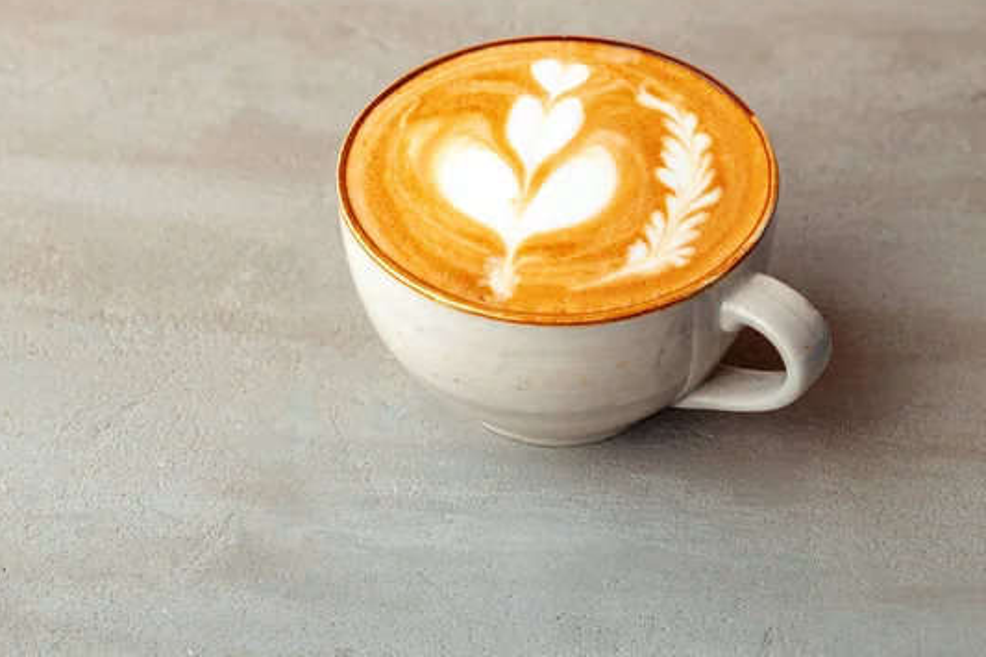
- Can you tell how far the cup rim is from the camera? Answer in centimetres.
- 49.6 centimeters
- In the real world, how wide is the cup handle? Answer in centimetres.
- 2.7 centimeters
- How long is the cup rim in reality? Answer in centimetres.
- 10.5 centimeters
